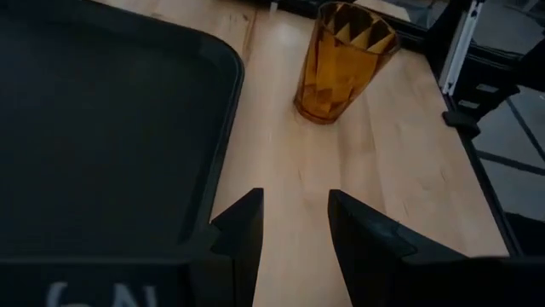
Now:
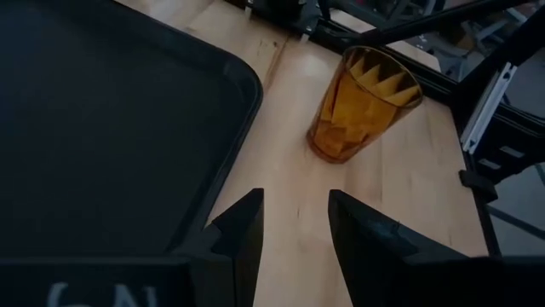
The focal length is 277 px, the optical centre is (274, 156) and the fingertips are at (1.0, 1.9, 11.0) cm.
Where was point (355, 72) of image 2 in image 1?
[332, 30]
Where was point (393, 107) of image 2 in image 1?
[374, 55]
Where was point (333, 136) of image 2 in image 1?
[320, 98]
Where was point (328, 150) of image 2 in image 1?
[317, 112]
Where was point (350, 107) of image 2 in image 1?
[332, 65]
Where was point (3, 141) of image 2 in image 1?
out of view
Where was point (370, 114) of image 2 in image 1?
[352, 68]
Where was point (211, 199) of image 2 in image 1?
[214, 179]
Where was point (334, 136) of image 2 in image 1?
[321, 98]
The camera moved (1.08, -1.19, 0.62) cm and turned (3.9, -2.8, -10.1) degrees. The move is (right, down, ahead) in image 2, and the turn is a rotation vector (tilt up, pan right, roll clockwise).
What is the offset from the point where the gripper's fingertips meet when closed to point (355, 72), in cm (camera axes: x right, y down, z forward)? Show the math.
In image 1: (332, 30)
Lens distortion: small
Without the rotation = (332, 30) rotated by (-3.9, 2.8, 10.1) degrees = (364, 64)
Shift in x = 364 − 355 = 9 px, too small to triangulate
Estimated depth ≈ 30.5 cm
Right of the camera = (x − centre x) × depth / focal length = (355 − 274) × 30.5 / 277 = 8.9 cm
Down from the camera = (y − centre y) × depth / focal length = (72 − 156) × 30.5 / 277 = -9.2 cm
From the fingertips = (right, down, depth) − fingertips = (8.9, -9.2, 30.5) − (1.0, 1.9, 11.0) = (7.9, -11.1, 19.5) cm
Between the fingers? no
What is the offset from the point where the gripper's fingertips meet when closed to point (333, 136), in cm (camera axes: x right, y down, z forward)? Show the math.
In image 1: (320, 98)
Lens distortion: small
Without the rotation = (320, 98) rotated by (-3.9, 2.8, 10.1) degrees = (341, 127)
Shift in y = 127 − 136 = -9 px, too small to triangulate
Estimated depth ≈ 30.5 cm
Right of the camera = (x − centre x) × depth / focal length = (333 − 274) × 30.5 / 277 = 6.5 cm
Down from the camera = (y − centre y) × depth / focal length = (136 − 156) × 30.5 / 277 = -2.2 cm
From the fingertips = (right, down, depth) − fingertips = (6.5, -2.2, 30.5) − (1.0, 1.9, 11.0) = (5.5, -4.1, 19.5) cm
Between the fingers? no
